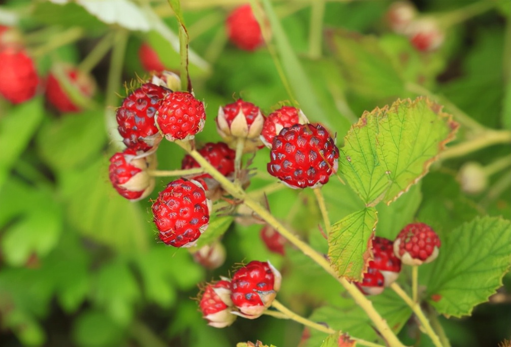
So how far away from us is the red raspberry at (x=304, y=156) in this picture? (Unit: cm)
Roughly 13.3 centimetres from the viewpoint.
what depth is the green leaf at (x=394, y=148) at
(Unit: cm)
13.6 centimetres.
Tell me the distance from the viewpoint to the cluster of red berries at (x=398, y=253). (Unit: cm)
It's about 15.1 centimetres away.
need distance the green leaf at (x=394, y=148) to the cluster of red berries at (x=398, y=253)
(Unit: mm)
It comes to 26 millimetres.
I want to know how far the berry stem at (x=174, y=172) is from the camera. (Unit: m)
About 0.144 metres.
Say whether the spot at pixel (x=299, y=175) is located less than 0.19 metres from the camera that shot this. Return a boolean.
true
